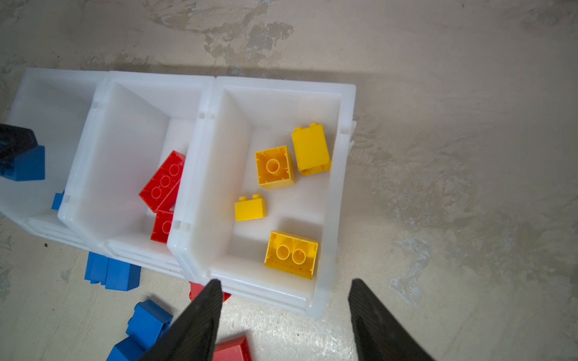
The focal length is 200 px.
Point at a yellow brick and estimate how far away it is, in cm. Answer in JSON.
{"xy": [310, 144], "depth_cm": 20.1}
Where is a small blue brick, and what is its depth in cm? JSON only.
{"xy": [149, 322], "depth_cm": 22.5}
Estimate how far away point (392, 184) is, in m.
0.213
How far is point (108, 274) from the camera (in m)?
0.245
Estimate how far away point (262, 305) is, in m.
0.220
